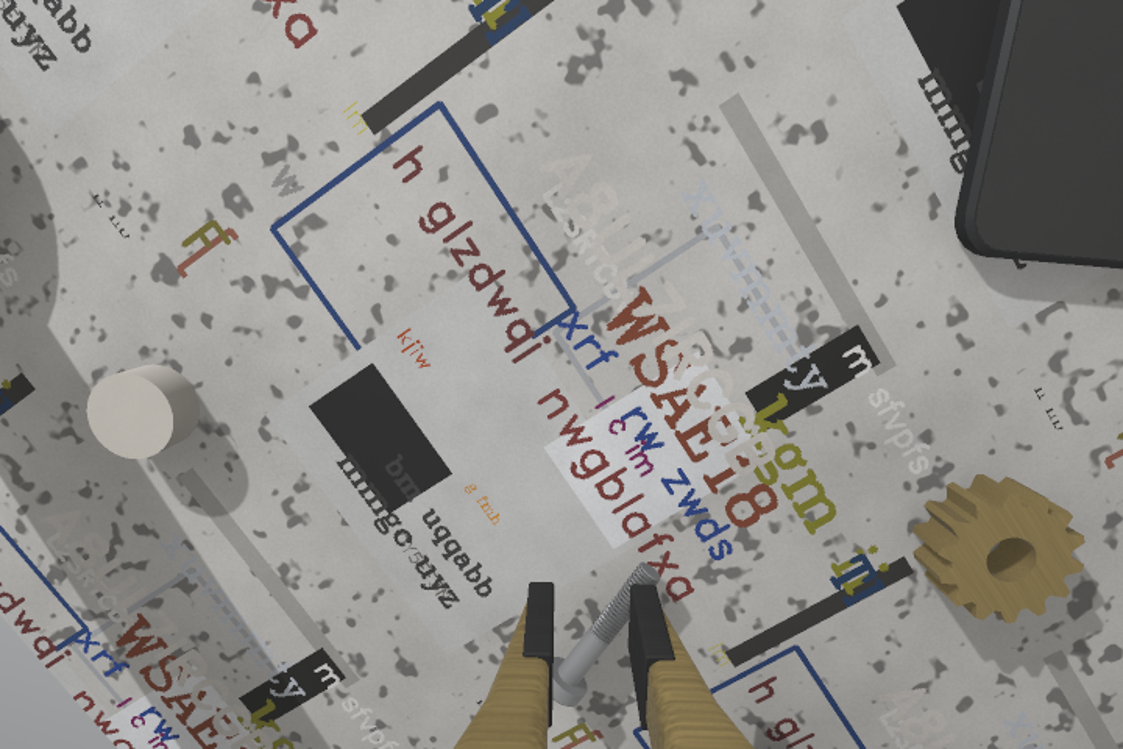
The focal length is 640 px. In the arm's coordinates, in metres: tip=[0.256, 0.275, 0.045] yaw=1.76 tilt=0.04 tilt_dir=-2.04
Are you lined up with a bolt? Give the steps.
Bolt: pixel (596, 640)
Going straight down, the gripper lands at: (589, 548)
Gap right in the image ~ 0.002 m
Gap up in the image ~ -0.025 m
Image right, in the arm's axes = (cos(yaw), sin(yaw)) = (cos(1.76), sin(1.76)) = (-0.188, 0.982)
Image up, in the arm's axes = (-sin(yaw), cos(yaw)) = (-0.982, -0.188)
Move = gap right * image right + gap up * image up = 0.002 * (-0.188, 0.982) + (-0.025) * (-0.982, -0.188) = (0.024, 0.007) m
Goal = tip + move = (0.256, 0.275) + (0.024, 0.007) = (0.280, 0.282) m
Length of the move = sqrt(0.024**2 + 0.007**2) = 0.025 m
Lined up (within 0.02 m)? 0.025 >= 0.02, so no
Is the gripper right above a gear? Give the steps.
Gear: pixel (1011, 562)
Going straight down, the gripper lands at: (589, 548)
Gap right in the image ~ 0.124 m
Gap up in the image ~ 0.005 m (measured in the arm's xy plane; from this camera angle, the point appears below the landing spot)
Image right, in the arm's axes = (cos(yaw), sin(yaw)) = (cos(1.76), sin(1.76)) = (-0.188, 0.982)
Image up, in the arm's axes = (-sin(yaw), cos(yaw)) = (-0.982, -0.188)
Move = gap right * image right + gap up * image up = 0.124 * (-0.188, 0.982) + 0.005 * (-0.982, -0.188) = (-0.028, 0.121) m
Goal = tip + move = (0.256, 0.275) + (-0.028, 0.121) = (0.228, 0.396) m
Length of the move = sqrt((-0.028)**2 + 0.121**2) = 0.124 m
Lined up (within 0.02 m)? 0.124 >= 0.02, so no
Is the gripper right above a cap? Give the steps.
Cap: pixel (142, 411)
Going straight down, the gripper lands at: (589, 548)
Gap right in the image ~ -0.133 m
Gap up in the image ~ 0.046 m
Image right, in the arm's axes = (cos(yaw), sin(yaw)) = (cos(1.76), sin(1.76)) = (-0.188, 0.982)
Image up, in the arm's axes = (-sin(yaw), cos(yaw)) = (-0.982, -0.188)
Move = gap right * image right + gap up * image up = -0.133 * (-0.188, 0.982) + 0.046 * (-0.982, -0.188) = (-0.020, -0.139) m
Goal = tip + move = (0.256, 0.275) + (-0.020, -0.139) = (0.236, 0.136) m
Length of the move = sqrt((-0.020)**2 + (-0.139)**2) = 0.140 m
Lined up (within 0.02 m)? 0.140 >= 0.02, so no
